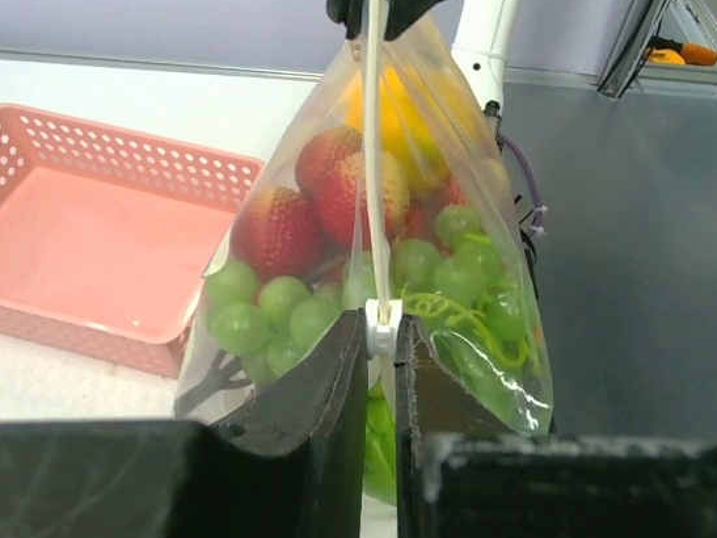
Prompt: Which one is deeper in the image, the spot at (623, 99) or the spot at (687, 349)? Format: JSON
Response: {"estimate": "spot at (623, 99)"}

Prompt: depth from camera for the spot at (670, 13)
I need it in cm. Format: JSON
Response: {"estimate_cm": 97.0}

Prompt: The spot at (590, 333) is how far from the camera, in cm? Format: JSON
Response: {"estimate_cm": 54.2}

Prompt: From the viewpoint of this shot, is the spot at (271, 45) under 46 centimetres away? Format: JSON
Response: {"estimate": false}

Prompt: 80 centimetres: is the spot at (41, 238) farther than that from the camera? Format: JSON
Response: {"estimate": false}

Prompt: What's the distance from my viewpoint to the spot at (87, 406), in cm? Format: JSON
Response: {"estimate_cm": 49.2}

